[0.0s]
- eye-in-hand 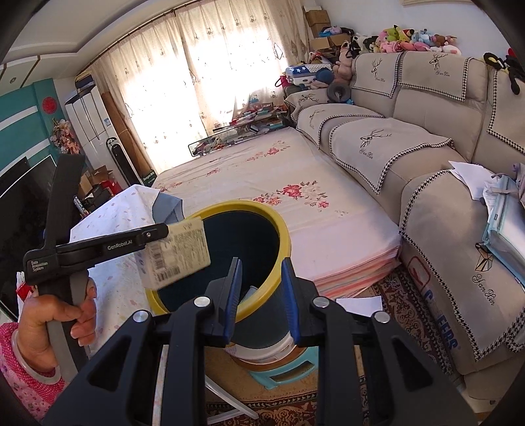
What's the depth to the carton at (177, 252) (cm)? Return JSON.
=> {"answer_cm": 23.6}
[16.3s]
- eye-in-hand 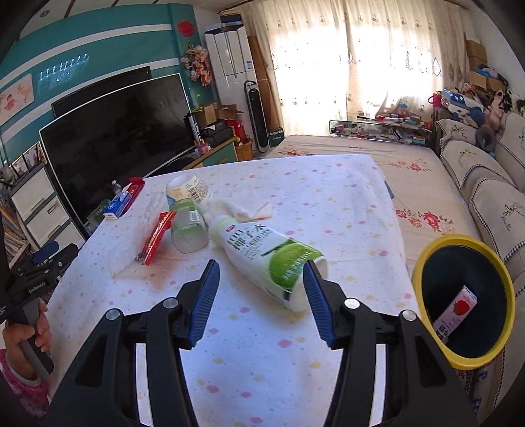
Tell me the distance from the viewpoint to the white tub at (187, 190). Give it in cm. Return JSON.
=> {"answer_cm": 32.7}
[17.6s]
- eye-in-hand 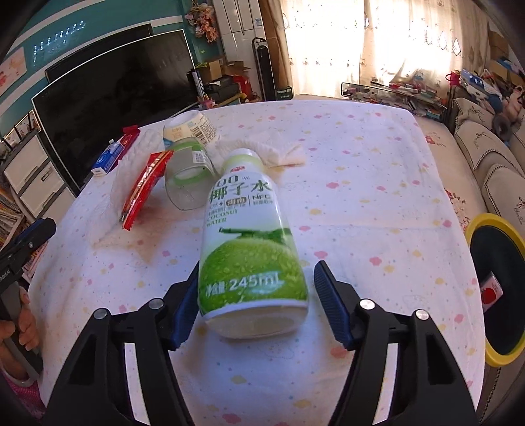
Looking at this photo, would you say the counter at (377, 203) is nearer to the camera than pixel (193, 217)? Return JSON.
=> {"answer": true}
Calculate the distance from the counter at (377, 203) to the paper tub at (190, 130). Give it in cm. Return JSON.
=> {"answer_cm": 23.3}
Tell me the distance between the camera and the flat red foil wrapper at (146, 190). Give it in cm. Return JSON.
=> {"answer_cm": 14.2}
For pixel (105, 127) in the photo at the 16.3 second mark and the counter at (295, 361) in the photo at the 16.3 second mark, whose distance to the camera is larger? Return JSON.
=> {"answer": "pixel (105, 127) in the photo at the 16.3 second mark"}
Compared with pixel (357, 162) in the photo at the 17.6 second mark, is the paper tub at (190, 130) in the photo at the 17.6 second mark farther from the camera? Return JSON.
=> {"answer": true}
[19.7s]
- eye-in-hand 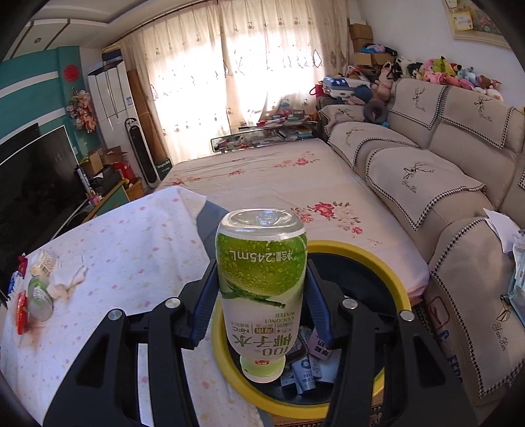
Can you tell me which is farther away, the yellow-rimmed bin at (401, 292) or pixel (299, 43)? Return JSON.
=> {"answer": "pixel (299, 43)"}
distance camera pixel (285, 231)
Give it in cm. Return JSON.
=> {"answer_cm": 9.6}
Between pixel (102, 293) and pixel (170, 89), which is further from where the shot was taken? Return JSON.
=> {"answer": "pixel (170, 89)"}
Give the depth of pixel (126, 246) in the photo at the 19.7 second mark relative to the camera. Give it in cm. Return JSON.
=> {"answer_cm": 26.9}
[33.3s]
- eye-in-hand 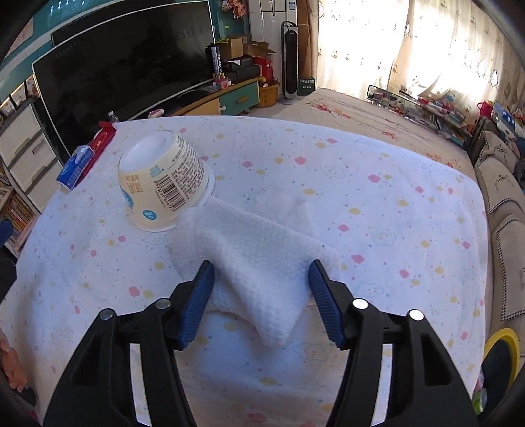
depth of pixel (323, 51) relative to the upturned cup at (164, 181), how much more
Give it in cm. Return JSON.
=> {"answer_cm": 159.9}
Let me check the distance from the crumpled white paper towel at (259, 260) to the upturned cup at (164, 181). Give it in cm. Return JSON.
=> {"answer_cm": 8.8}
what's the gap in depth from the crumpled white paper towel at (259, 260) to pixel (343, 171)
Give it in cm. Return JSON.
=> {"answer_cm": 4.7}
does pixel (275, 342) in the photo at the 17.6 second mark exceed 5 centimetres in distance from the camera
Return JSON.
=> {"answer": true}
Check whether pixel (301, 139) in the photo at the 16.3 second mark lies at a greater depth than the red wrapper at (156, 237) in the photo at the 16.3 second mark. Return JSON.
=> {"answer": true}
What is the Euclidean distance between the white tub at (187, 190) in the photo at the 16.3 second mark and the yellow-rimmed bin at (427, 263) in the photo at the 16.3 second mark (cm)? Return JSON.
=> {"answer_cm": 41.2}
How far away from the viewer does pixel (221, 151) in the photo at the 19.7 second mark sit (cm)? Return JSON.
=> {"answer_cm": 233.8}
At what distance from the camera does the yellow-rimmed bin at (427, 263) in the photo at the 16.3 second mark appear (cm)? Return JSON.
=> {"answer_cm": 22.7}
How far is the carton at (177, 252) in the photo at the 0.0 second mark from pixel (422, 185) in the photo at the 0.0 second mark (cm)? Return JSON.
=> {"answer_cm": 73.6}
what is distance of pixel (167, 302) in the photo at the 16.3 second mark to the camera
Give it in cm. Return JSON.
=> {"answer_cm": 7.3}
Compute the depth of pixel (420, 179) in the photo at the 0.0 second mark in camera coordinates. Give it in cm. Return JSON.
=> {"answer_cm": 55.2}
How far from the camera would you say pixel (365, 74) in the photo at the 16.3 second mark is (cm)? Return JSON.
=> {"answer_cm": 178.3}
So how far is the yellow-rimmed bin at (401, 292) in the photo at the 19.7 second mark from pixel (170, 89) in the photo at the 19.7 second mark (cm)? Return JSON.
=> {"answer_cm": 289.6}
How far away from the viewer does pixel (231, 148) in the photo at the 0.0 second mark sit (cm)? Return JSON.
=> {"answer_cm": 218.6}
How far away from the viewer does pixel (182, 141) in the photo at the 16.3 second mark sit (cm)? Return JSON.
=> {"answer_cm": 185.9}
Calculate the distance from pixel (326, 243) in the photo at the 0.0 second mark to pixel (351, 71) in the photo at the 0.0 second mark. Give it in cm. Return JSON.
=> {"answer_cm": 183.0}
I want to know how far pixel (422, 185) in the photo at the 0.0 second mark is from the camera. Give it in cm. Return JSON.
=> {"answer_cm": 52.5}
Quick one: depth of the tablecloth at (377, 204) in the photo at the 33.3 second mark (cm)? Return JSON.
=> {"answer_cm": 14.6}
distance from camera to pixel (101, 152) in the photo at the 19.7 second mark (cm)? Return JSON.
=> {"answer_cm": 158.5}
